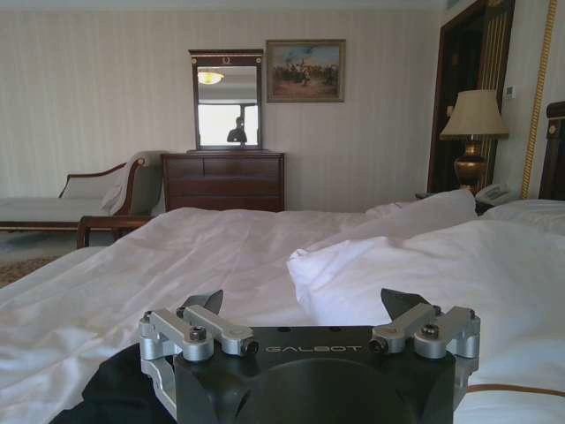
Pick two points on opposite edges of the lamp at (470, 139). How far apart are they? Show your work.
Real size ≈ 57.9 cm
Opposite edges: (456, 173), (493, 90)
Size in the image = √((493 - 456)² + (173 - 90)²) = 91 px
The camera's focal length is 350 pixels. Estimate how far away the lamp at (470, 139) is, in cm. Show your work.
Distance from the camera = focal length × real size / size in the image = 350 × 57.9 / 91 = 222.7 cm
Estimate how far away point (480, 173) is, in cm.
237.3
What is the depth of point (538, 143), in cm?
204.7
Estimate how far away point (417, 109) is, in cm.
355.7
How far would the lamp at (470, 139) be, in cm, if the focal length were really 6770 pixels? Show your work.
Distance from the camera = focal length × real size / size in the image = 6770 × 57.9 / 91 = 4307.5 cm
